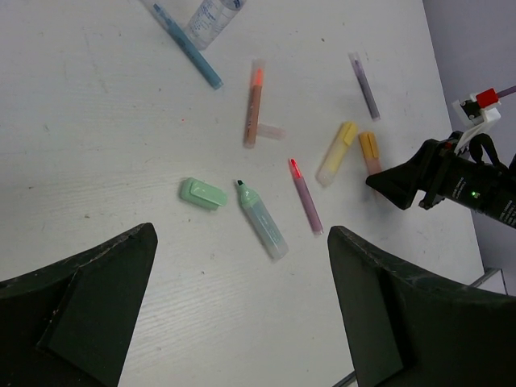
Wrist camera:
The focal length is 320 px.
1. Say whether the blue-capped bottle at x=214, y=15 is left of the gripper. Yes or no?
yes
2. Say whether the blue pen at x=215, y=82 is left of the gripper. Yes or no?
yes
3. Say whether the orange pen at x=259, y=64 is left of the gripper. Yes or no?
no
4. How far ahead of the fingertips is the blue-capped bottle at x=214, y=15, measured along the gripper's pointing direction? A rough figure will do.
25 centimeters forward.
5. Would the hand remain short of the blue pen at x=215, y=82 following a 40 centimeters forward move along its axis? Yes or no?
no
